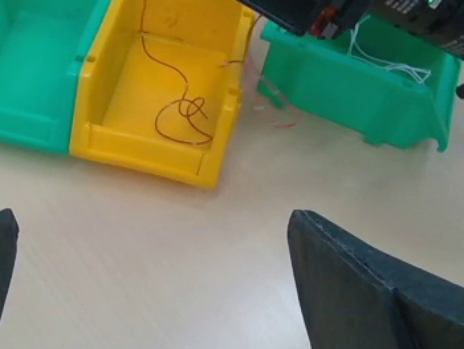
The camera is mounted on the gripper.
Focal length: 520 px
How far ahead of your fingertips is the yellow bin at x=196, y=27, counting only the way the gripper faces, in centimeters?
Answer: about 33.3 cm
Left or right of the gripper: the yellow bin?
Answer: right
